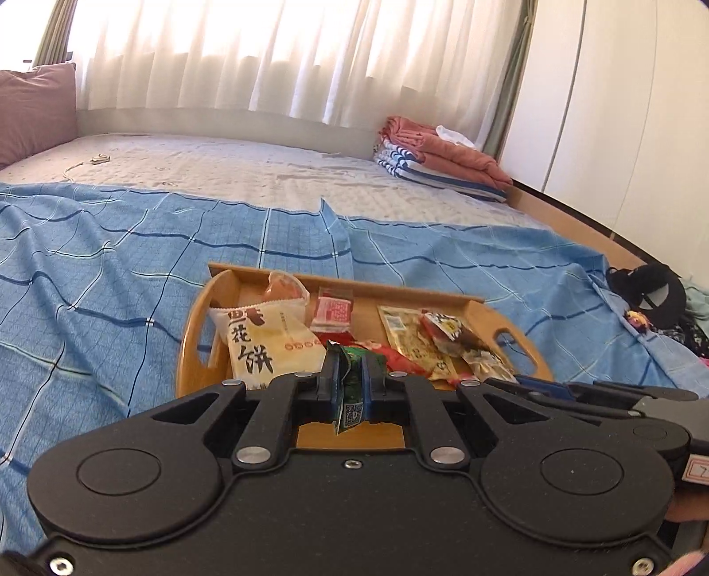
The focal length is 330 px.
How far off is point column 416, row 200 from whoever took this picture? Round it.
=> about 1.04m
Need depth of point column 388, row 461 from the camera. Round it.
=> about 0.06m
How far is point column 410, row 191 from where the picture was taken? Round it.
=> about 1.15m
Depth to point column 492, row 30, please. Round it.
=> about 1.30m
